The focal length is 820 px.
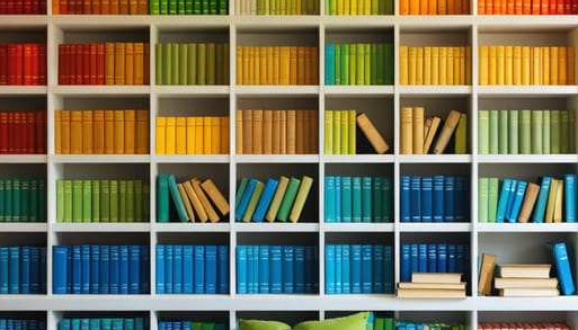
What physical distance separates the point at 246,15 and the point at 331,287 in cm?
171

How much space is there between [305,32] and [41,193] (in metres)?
1.90

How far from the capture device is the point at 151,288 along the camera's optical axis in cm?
493

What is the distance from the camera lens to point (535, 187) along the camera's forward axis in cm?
490

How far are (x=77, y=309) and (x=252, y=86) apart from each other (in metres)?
1.67

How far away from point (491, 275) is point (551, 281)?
0.35 meters

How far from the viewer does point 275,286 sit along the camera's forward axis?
497cm

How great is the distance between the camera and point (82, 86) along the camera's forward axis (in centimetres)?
495

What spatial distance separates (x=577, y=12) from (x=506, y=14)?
1.42ft

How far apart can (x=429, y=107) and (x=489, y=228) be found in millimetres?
871

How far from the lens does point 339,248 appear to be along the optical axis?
4.95m

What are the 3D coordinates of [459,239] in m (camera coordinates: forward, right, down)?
(5.14, 1.07, 0.47)

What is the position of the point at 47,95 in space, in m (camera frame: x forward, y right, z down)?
(4.95, -1.43, -0.41)

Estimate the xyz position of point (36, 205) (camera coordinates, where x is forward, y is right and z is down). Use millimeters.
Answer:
(5038, -1525, 246)

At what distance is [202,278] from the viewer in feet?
16.3

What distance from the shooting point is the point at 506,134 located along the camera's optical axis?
4.89 metres

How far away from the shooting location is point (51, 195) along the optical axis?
16.2ft

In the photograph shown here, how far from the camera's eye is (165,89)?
493cm
